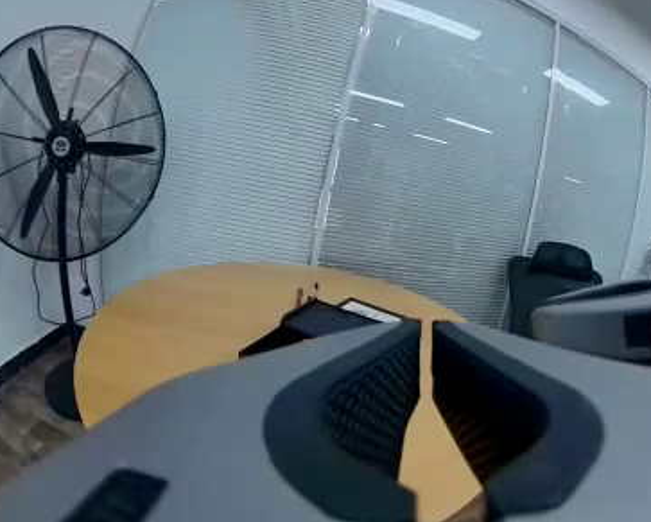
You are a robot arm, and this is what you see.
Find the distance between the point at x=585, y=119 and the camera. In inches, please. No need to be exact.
39
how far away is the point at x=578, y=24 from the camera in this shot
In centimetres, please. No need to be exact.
79
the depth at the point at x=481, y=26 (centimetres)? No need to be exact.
90
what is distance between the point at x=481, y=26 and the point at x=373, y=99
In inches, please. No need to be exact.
30
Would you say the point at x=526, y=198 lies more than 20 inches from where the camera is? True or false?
true
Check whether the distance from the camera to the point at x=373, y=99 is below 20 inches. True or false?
false
